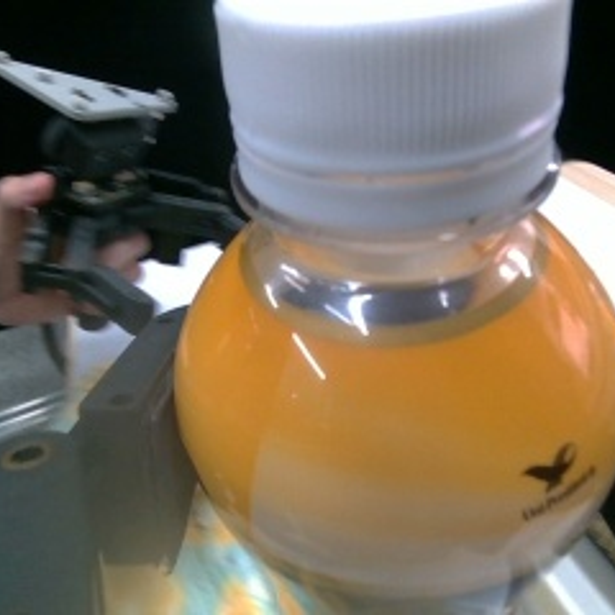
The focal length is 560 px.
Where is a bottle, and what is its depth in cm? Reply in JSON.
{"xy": [403, 362], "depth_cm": 6.0}
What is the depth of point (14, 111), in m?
1.076
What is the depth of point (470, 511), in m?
0.061
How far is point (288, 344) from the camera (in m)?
0.063
